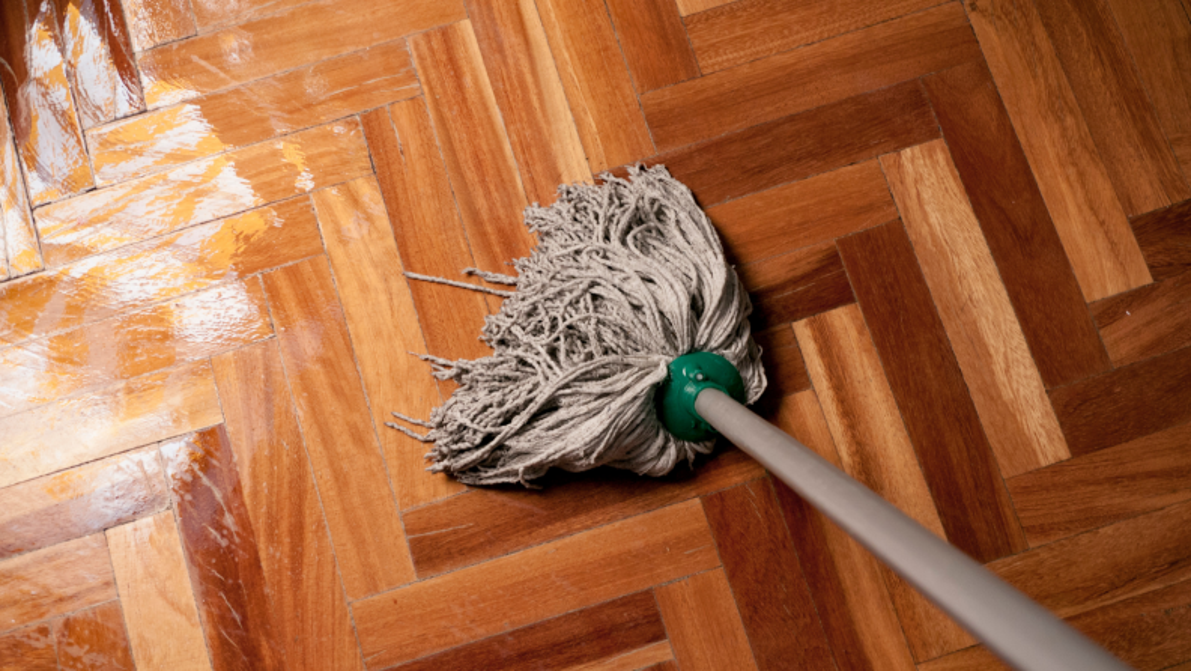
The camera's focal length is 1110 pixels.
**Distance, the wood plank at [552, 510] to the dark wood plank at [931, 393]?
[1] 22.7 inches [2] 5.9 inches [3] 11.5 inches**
3

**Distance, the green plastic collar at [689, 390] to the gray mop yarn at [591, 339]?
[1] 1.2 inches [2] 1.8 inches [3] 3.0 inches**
3

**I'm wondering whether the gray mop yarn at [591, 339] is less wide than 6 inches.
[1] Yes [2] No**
2

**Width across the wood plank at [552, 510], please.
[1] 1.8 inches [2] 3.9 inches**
1

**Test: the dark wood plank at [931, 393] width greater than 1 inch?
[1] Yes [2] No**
1

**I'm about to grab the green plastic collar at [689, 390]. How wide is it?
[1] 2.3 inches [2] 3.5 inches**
1

